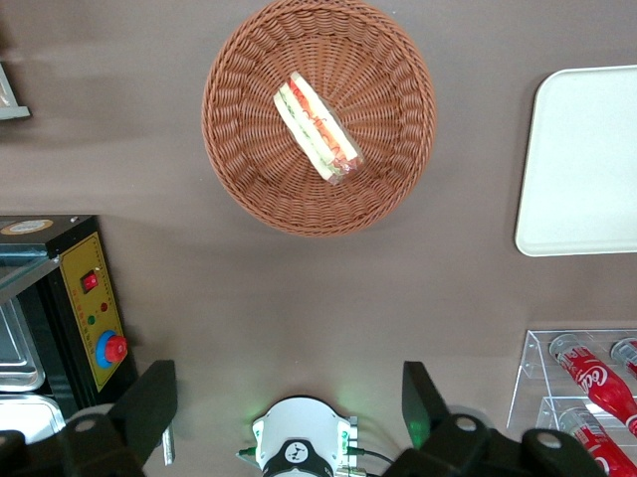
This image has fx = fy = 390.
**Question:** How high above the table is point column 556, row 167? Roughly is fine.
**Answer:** 0mm

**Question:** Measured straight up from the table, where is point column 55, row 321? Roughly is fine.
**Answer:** 127mm

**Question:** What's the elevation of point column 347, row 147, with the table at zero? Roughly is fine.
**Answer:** 118mm

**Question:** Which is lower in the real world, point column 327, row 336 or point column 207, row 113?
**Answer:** point column 327, row 336

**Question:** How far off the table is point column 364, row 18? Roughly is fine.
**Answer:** 58mm

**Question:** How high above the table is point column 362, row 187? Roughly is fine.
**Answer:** 15mm

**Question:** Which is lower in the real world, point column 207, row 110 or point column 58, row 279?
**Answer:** point column 207, row 110

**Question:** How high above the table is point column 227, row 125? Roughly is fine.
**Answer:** 28mm

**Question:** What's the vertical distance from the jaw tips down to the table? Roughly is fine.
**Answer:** 426mm

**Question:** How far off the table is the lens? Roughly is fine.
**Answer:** 556mm

